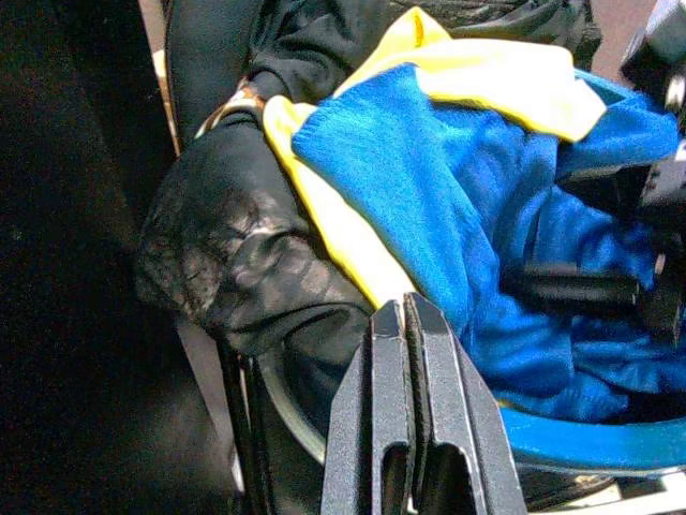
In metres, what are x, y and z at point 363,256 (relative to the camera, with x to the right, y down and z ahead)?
(0.008, 0.000, 0.152)

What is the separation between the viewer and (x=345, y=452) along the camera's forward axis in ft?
0.225

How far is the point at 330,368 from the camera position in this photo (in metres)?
0.153

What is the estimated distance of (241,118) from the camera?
21.2 cm

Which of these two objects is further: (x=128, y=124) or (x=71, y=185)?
(x=128, y=124)

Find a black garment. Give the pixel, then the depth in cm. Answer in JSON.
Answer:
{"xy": [232, 268], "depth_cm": 15.6}

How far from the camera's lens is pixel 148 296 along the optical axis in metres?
0.237

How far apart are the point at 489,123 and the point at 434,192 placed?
0.070 meters

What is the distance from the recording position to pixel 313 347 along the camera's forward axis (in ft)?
0.491

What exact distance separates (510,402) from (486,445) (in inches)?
6.33

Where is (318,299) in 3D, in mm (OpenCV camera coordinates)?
(-8, 14, 146)

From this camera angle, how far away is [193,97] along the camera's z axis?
0.341m

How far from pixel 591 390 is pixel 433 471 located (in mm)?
171

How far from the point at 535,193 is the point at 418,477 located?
7.14 inches

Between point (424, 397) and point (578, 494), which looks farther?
point (578, 494)

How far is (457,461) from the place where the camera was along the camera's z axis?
0.217 feet

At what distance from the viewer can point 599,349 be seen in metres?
0.202

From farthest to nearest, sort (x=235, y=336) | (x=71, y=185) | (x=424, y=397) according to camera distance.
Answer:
(x=71, y=185), (x=235, y=336), (x=424, y=397)
